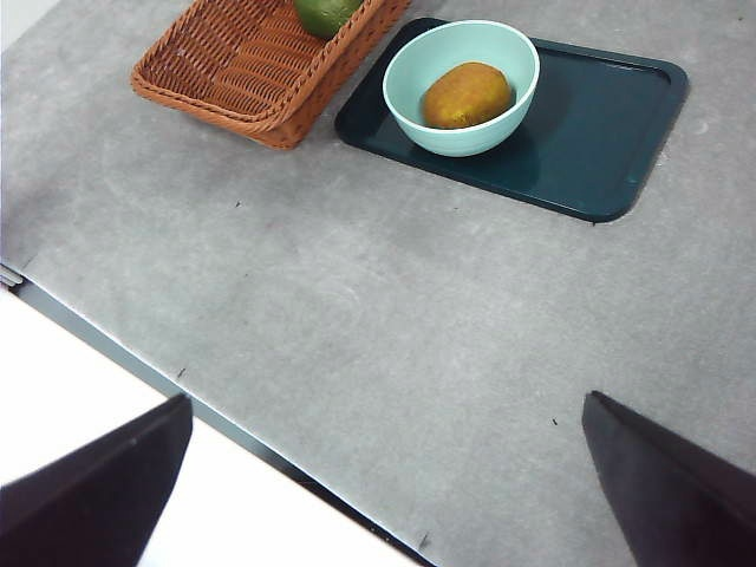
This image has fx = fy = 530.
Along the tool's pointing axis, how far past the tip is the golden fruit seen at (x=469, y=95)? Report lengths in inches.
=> 12.9
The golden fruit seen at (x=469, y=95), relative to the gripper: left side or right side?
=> right
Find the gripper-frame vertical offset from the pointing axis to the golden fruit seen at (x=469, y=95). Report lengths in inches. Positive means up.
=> 2.3
